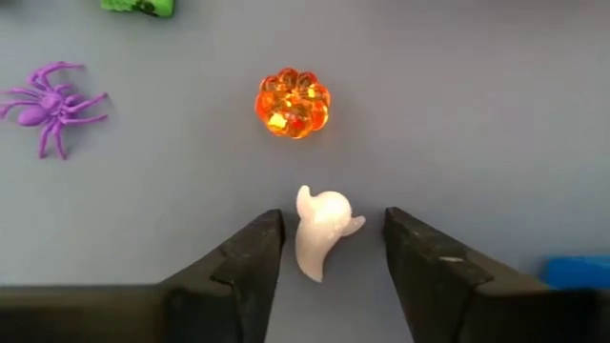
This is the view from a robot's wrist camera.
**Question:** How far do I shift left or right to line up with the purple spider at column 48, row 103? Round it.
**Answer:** Left by 4 in

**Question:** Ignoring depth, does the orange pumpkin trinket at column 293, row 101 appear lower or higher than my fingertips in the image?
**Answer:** Higher

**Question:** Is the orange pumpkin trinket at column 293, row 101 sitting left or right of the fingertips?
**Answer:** Left

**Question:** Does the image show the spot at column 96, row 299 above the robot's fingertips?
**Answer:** No

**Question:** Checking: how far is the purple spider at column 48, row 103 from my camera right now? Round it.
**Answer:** 4 in

